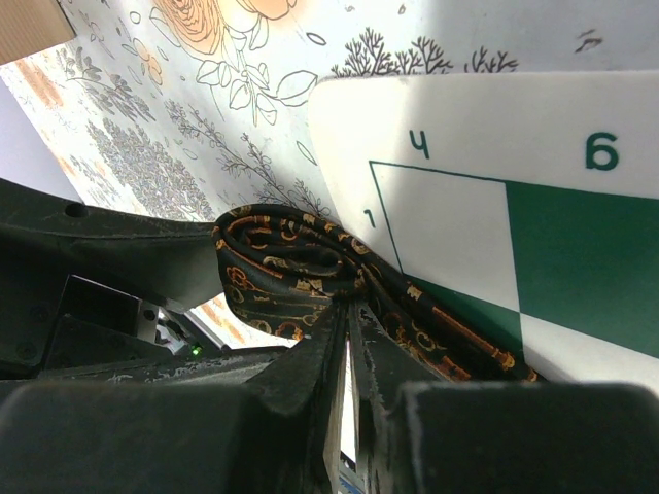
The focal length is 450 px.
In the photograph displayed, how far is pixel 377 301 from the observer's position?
0.449 feet

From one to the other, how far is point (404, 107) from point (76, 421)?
0.270ft

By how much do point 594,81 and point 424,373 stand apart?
5.6 centimetres

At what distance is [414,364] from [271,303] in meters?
0.077

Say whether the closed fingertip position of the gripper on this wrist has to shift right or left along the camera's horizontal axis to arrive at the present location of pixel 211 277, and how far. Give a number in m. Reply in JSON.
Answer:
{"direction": "left", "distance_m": 0.054}

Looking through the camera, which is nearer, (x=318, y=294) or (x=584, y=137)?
(x=584, y=137)

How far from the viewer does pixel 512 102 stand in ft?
0.249

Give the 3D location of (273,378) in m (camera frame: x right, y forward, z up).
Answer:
(-0.010, 0.080, -0.024)

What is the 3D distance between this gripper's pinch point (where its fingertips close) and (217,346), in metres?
0.364

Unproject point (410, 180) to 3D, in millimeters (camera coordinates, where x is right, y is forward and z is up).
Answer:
(20, 107, 16)

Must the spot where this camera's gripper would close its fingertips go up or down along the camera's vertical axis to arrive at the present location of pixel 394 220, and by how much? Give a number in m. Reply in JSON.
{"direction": "up", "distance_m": 0.027}

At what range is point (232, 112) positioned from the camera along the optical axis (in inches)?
5.96

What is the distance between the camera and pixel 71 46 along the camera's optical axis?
0.228 meters

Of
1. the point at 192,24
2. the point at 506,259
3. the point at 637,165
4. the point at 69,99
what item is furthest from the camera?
the point at 69,99

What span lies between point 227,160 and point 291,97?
0.207 feet

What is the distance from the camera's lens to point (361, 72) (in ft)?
0.322

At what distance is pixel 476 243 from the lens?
10.2cm

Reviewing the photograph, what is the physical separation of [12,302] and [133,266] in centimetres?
4.1

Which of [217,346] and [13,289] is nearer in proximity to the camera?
[13,289]

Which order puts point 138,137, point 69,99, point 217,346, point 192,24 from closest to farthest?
point 192,24
point 138,137
point 69,99
point 217,346

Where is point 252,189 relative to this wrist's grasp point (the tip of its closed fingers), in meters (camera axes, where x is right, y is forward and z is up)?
(-0.036, 0.027, 0.042)

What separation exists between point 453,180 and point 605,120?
3.4 cm

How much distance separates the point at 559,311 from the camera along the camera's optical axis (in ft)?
0.315

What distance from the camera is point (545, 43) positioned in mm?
67

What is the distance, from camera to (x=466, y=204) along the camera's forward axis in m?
0.097

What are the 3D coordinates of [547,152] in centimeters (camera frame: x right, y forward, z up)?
(3.8, 7.7, 1.7)

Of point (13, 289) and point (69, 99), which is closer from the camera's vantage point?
point (13, 289)
